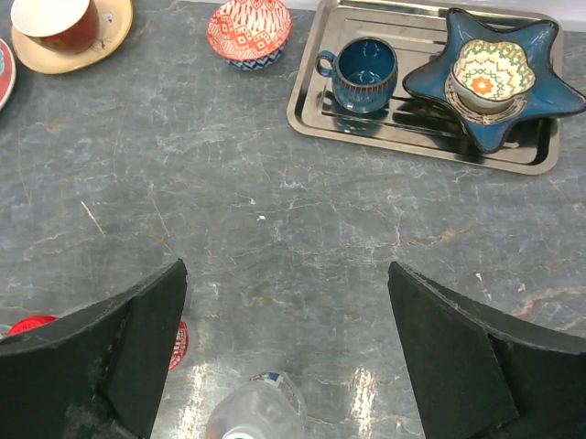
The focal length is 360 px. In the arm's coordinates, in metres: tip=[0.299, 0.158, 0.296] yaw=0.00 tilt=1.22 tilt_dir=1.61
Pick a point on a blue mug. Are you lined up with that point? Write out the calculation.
Blue mug: pixel (363, 72)
Going straight down, the gripper lands at: (314, 321)
Offset right in the picture ≈ 0.079 m
Offset up in the picture ≈ 0.324 m
Picture right, in the arm's axes = (cos(yaw), sin(yaw)) = (cos(0.00), sin(0.00)) = (1.000, 0.000)
Picture up, in the arm's axes = (-sin(yaw), cos(yaw)) = (0.000, 1.000)
Move = offset right × picture right + offset up × picture up = 0.079 × (1.000, 0.000) + 0.324 × (0.000, 1.000) = (0.079, 0.324) m
Target = tip + move = (0.299, 0.158) + (0.079, 0.324) = (0.378, 0.482) m
Length of the move = √(0.079² + 0.324²) = 0.333 m
Lined up (within 0.02 m)? 0.333 ≥ 0.02, so no
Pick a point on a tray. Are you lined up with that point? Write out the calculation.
Tray: pixel (414, 127)
Going straight down, the gripper lands at: (314, 321)
Offset right in the picture ≈ 0.142 m
Offset up in the picture ≈ 0.247 m
Picture right, in the arm's axes = (cos(yaw), sin(yaw)) = (cos(0.00), sin(0.00)) = (1.000, 0.000)
Picture up, in the arm's axes = (-sin(yaw), cos(yaw)) = (0.000, 1.000)
Move = offset right × picture right + offset up × picture up = 0.142 × (1.000, 0.000) + 0.247 × (0.000, 1.000) = (0.142, 0.247) m
Target = tip + move = (0.299, 0.158) + (0.142, 0.247) = (0.441, 0.405) m
Length of the move = √(0.142² + 0.247²) = 0.285 m
Lined up (within 0.02 m)? 0.285 ≥ 0.02, so no
